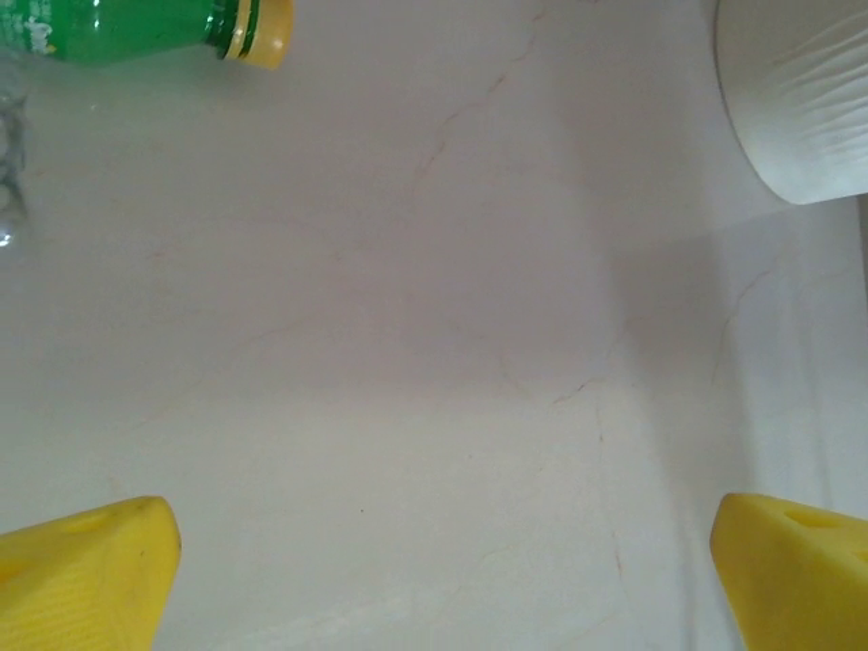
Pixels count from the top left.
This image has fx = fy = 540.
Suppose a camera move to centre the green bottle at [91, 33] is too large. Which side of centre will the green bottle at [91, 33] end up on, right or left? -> right
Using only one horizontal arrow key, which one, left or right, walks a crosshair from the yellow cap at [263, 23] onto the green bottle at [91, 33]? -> left
